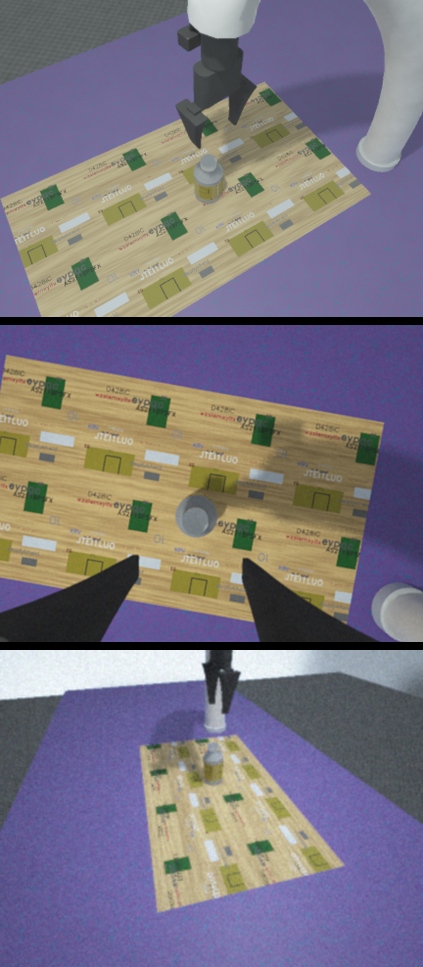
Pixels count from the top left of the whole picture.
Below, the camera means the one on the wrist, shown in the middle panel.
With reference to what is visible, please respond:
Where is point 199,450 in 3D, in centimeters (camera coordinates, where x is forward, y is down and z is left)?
(34.2, -5.8, 2.2)

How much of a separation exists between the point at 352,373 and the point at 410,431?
0.462 feet

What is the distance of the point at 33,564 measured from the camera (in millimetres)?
332

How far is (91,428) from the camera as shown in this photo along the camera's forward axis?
33.3cm

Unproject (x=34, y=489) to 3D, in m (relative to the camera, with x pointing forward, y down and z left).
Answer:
(0.330, 0.010, 0.304)

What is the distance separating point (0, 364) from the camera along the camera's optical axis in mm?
326

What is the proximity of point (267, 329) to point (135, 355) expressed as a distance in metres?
0.229

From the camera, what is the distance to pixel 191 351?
34.0 centimetres

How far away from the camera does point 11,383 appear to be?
0.327 meters

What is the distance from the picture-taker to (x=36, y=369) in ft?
1.078

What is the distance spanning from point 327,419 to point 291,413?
0.062 metres

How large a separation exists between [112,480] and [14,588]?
0.825ft

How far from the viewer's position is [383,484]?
356 millimetres

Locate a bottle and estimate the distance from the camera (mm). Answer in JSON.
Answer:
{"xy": [196, 516], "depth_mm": 229}

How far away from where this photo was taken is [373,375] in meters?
0.353
